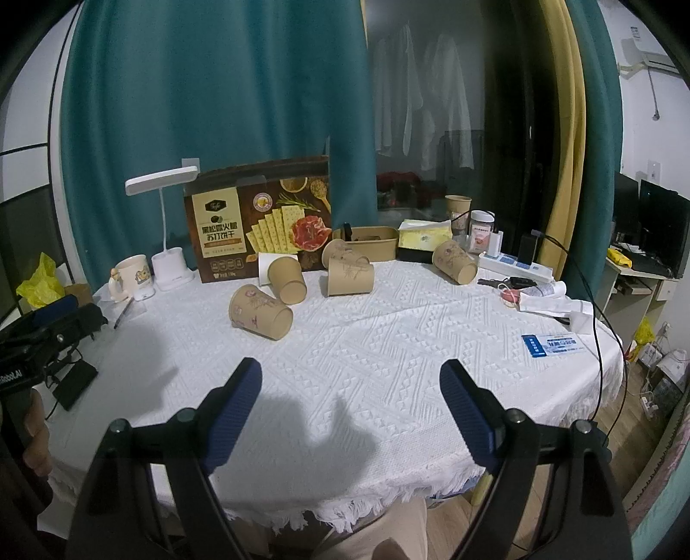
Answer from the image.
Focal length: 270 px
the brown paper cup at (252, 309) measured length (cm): 10.2
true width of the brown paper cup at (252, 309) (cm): 6.0
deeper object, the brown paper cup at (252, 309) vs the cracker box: cracker box
